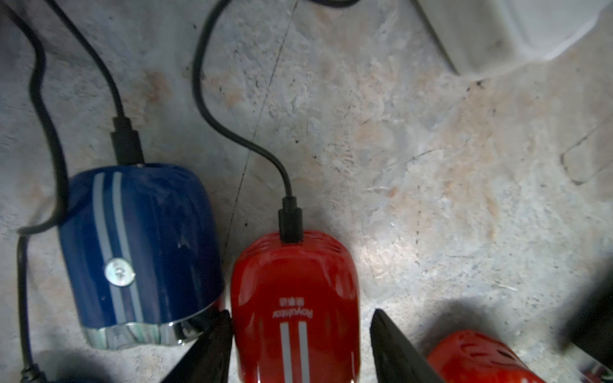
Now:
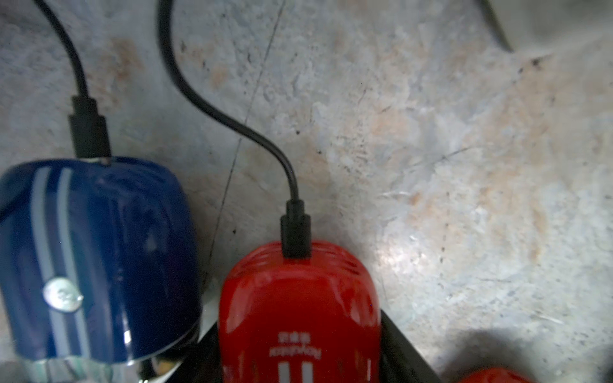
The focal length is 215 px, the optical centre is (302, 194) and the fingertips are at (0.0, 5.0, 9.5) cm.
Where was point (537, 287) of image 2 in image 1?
[495, 261]
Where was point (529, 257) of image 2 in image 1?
[486, 236]
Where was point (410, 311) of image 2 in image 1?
[394, 285]
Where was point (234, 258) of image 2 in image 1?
[245, 246]
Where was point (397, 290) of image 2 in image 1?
[382, 268]
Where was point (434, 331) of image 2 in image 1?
[414, 303]
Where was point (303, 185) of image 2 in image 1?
[303, 184]
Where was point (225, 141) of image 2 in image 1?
[238, 150]
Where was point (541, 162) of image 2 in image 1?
[489, 159]
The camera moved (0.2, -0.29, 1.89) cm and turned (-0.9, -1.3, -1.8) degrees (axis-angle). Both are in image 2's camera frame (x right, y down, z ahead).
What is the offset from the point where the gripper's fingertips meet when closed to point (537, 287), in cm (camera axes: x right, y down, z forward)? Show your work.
Same point in image 1: (495, 261)
Lens distortion: small
Corrected for the turn = (495, 261) rotated by (0.9, 1.3, 1.8) degrees = (501, 265)
Shift in x = 501 - 537 = -36 px
Pixels from centre = 501 - 302 = 199 px
Depth = (focal length * move right - pixels from centre * move ahead) / shift = (215 * 0.2 - 199 * 1.89) / (-36) = (43 - 376.11) / (-36) = -333.11 / (-36) = 9.3 cm
Right of the camera ≈ 10.3 cm
Down from the camera ≈ 3.7 cm
Offset = (right, down, depth) - fingertips = (10.3, 3.7, 9.3) - (0.0, 5.0, 9.5) = (10.3, -1.3, -0.2) cm
Would closing now pinch that exact spot? no
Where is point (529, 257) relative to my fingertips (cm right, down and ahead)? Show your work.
Same point in image 1: (486, 236)
Lens distortion: small
Corrected for the turn = (486, 236) rotated by (0.9, 1.3, 1.8) degrees = (493, 239)
Shift in x = 493 - 529 = -36 px
Pixels from centre = 493 - 302 = 191 px
Depth = (focal length * move right - pixels from centre * move ahead) / shift = (215 * 0.2 - 191 * 1.89) / (-36) = (43 - 360.99) / (-36) = -317.99 / (-36) = 8.8 cm
Right of the camera ≈ 9.4 cm
Down from the camera ≈ 2.4 cm
Offset = (right, down, depth) - fingertips = (9.4, 2.4, 8.8) - (0.0, 5.0, 9.5) = (9.4, -2.6, -0.7) cm
Would closing now pinch that exact spot? no
